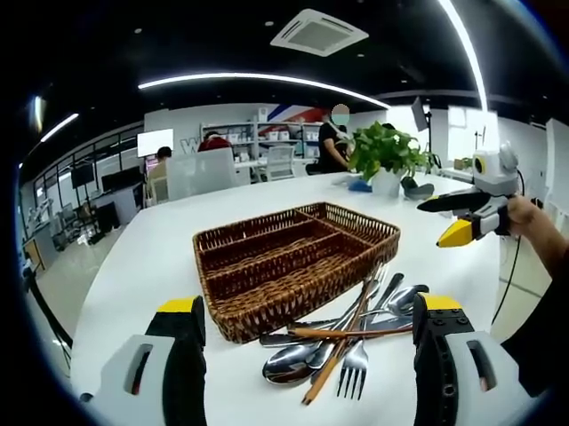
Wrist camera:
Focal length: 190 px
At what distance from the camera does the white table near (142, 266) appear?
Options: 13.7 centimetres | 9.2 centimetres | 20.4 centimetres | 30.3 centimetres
30.3 centimetres
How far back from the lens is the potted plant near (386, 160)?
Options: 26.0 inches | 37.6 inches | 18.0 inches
26.0 inches
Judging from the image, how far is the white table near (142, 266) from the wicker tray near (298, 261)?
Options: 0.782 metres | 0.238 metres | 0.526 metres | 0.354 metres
0.354 metres
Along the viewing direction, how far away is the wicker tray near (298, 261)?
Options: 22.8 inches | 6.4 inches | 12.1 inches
12.1 inches
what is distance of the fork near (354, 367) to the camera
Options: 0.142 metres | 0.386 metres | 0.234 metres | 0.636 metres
0.142 metres
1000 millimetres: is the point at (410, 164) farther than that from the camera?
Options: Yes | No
No
